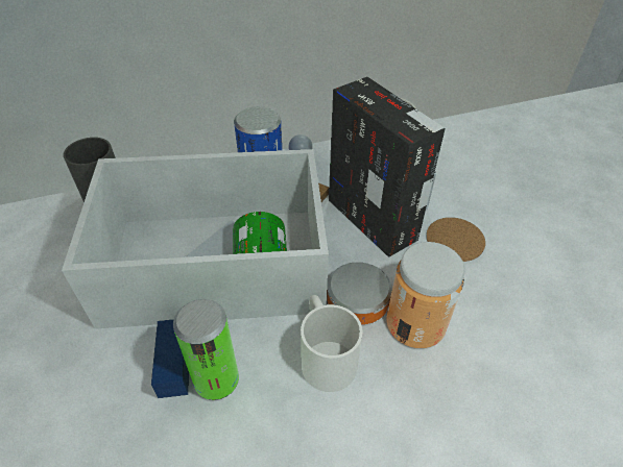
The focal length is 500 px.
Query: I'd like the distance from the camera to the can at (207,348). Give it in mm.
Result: The estimated depth of the can at (207,348) from the camera is 494 mm.
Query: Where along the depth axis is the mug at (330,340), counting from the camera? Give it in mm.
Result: The camera depth at the mug at (330,340) is 627 mm.
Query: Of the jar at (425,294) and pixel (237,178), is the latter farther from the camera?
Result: yes
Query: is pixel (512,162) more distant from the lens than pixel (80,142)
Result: yes
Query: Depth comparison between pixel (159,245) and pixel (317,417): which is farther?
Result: Of pixel (159,245) and pixel (317,417), the more remote from the camera is pixel (159,245).
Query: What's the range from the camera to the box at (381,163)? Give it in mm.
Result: Seen from the camera, the box at (381,163) lies at a depth of 645 mm.
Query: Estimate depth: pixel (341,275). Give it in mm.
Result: From the viewpoint of this photo, pixel (341,275) is 663 mm away.
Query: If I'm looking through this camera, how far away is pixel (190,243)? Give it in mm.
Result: Pixel (190,243) has a depth from the camera of 745 mm.
